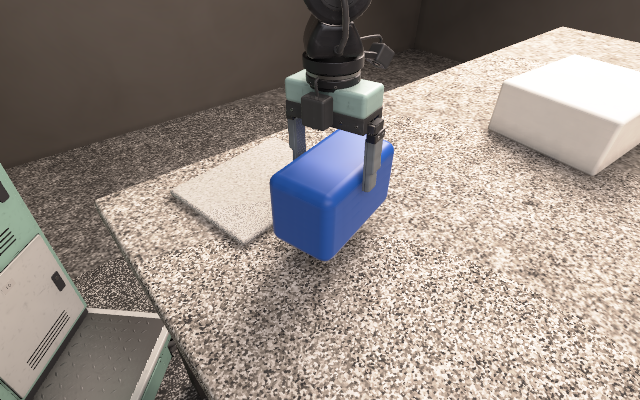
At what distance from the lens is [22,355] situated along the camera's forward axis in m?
0.882

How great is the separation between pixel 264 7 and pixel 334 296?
7.987ft

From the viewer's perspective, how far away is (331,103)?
423 millimetres

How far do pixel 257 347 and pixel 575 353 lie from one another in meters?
0.379

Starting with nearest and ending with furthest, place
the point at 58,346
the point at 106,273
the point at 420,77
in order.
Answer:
1. the point at 58,346
2. the point at 106,273
3. the point at 420,77

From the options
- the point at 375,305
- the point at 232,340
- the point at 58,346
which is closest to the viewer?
the point at 232,340

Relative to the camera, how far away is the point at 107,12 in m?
1.925

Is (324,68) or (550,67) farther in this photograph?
(550,67)

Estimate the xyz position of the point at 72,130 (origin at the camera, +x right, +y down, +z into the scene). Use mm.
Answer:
(-1368, -384, 2086)

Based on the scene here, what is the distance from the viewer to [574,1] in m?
2.579

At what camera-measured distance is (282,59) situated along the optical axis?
276.1 cm

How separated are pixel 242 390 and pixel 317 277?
0.177 m

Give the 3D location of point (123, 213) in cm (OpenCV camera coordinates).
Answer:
(-32.9, 2.3, 63.2)

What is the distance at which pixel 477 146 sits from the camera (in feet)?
2.703

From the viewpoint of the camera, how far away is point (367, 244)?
1.921ft

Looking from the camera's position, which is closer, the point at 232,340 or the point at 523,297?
the point at 232,340

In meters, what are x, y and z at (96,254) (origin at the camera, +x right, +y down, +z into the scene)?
(-0.900, 0.219, 1.520)

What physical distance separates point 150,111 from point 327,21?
224.2 centimetres

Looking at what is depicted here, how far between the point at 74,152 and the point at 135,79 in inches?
20.95

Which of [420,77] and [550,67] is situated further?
[420,77]

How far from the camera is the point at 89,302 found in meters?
1.342

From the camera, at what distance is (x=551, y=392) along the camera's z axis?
0.414 metres

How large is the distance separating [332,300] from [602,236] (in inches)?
18.03
